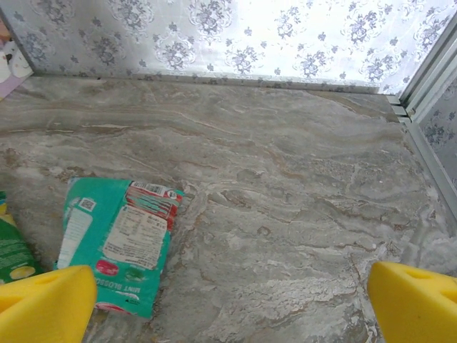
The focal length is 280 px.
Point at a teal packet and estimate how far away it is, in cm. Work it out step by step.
Position in the image: (118, 243)
Edge pixels: (64, 232), (167, 254)
Span in the image = √((167 − 64)² + (254 − 232)²) = 105 px
Actual span ≈ 9.2 cm
Depth = focal length × actual span ÷ span in the image = 280 × 9.2 ÷ 105 = 24.5 cm
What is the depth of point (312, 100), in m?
0.461
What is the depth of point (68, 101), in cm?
42.7
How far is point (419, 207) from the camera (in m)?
0.343
